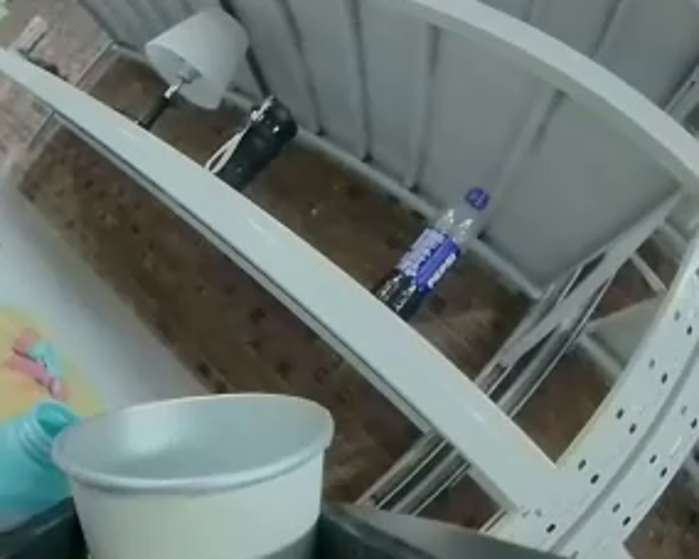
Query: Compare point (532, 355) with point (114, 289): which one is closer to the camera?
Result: Point (532, 355)
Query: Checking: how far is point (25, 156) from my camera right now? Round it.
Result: 121 cm
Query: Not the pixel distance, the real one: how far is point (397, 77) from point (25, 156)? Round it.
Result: 158 cm
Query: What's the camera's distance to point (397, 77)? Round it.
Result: 73 cm
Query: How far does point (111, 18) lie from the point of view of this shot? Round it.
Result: 111 cm
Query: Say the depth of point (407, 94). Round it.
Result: 75 cm
